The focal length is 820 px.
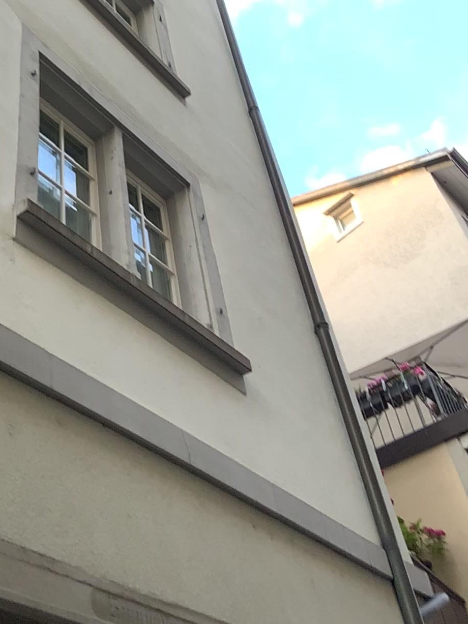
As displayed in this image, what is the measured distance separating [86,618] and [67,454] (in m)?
0.59

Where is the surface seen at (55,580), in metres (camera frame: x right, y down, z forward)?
(-0.59, 0.88, 2.75)

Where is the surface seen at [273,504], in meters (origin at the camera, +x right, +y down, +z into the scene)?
(0.19, 0.95, 4.16)

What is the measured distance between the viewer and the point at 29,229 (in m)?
3.62

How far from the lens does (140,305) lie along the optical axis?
4.19 metres

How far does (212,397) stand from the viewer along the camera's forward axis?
14.5 feet

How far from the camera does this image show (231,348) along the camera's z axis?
15.9ft

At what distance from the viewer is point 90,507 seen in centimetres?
305

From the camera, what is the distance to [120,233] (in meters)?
4.84

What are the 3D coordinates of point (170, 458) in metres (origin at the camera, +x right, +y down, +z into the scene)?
(-0.28, 0.64, 3.65)

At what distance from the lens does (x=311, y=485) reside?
5107mm

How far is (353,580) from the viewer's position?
4604 mm

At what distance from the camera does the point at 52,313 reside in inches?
138
